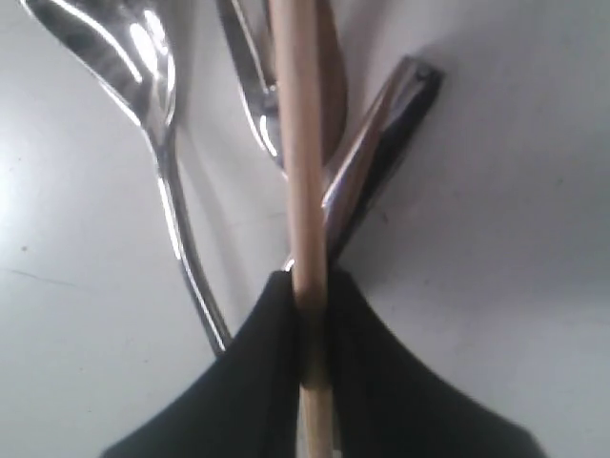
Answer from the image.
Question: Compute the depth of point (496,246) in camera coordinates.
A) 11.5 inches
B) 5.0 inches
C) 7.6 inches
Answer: B)

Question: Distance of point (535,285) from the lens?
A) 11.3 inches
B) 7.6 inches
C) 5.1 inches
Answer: C)

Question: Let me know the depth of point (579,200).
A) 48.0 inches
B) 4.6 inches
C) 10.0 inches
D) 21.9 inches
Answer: B)

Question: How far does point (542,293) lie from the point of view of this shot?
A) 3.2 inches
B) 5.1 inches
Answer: B)

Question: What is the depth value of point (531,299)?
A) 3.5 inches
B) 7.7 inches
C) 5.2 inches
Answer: C)

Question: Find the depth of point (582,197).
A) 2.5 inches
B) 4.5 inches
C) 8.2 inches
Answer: B)

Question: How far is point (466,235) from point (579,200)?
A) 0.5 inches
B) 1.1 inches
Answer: B)

